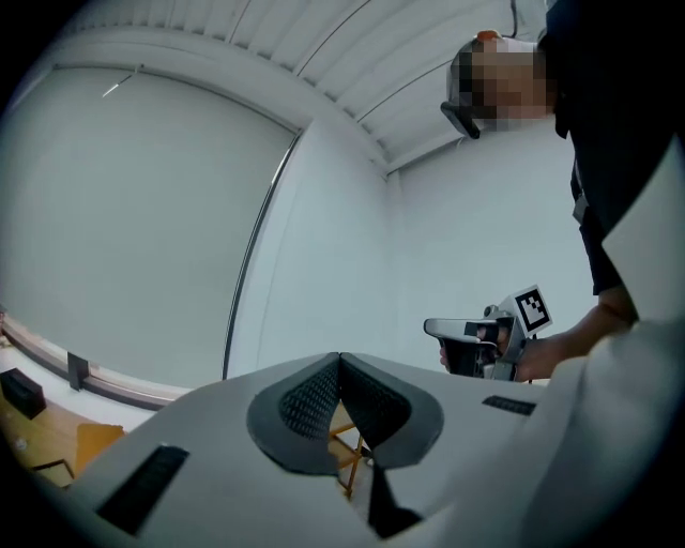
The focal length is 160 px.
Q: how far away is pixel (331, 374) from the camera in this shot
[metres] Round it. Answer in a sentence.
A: Looking through the camera, pixel (331, 374) is about 0.09 metres away.
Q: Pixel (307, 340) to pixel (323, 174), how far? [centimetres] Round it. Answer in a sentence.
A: The vector from pixel (307, 340) to pixel (323, 174) has a length of 107 centimetres.
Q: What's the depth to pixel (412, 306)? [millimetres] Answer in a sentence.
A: From the lens, pixel (412, 306) is about 1171 millimetres away.
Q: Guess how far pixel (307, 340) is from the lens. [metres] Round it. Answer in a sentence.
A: Pixel (307, 340) sits 0.80 metres from the camera.
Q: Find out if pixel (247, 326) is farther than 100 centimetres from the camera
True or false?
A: False.
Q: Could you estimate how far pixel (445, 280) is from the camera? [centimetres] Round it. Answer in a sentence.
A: From the lens, pixel (445, 280) is about 104 centimetres away.
